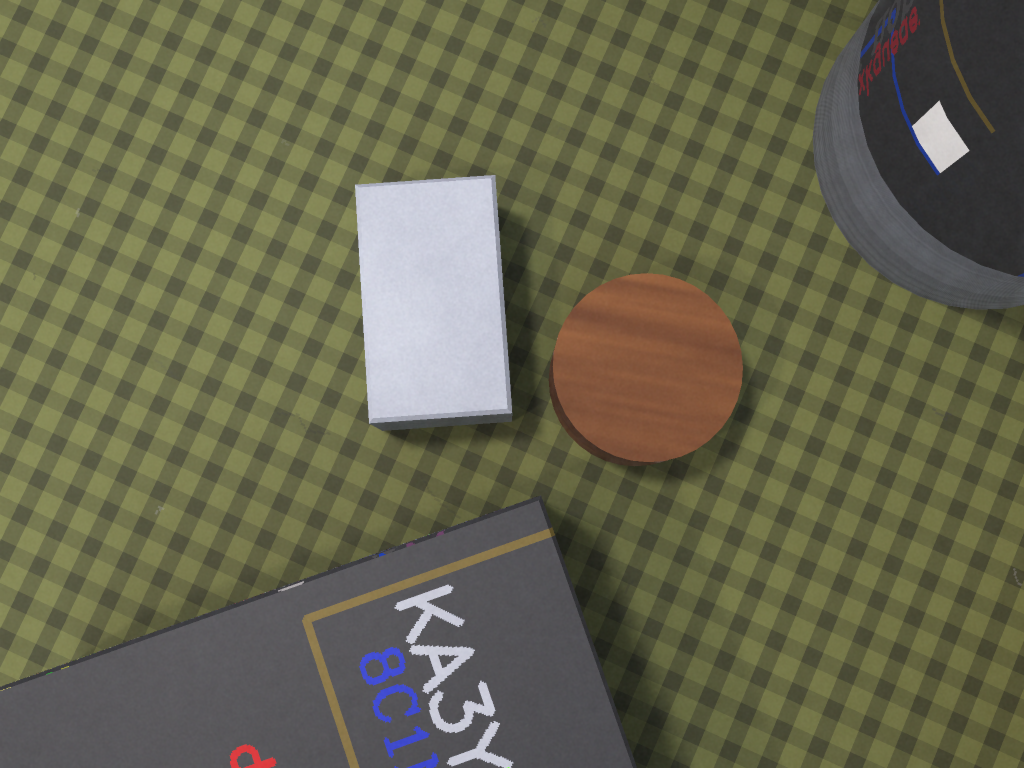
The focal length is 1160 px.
Input: How far is the cylinder seen at 645,370 from the point at 6,628 (mm)? No need to be exact.
Output: 173 mm
Input: How far is the cylinder seen at 645,370 from me, looking through this camera (mm)? No need to be exact.
Output: 270 mm
Input: What is the distance between the camera and the point at 409,256 (mm)? No need to be exact.
Output: 272 mm
Input: What distance is there between the block seen at 433,303 and the point at 199,480 (mm)? No need to be exact.
Output: 80 mm
Input: Can you tell how far the block seen at 433,303 is from the camera (mm)? No need to be exact.
Output: 271 mm
Input: How far back from the lens is the point at 241,594 (mm)? No need to be exact.
Output: 294 mm
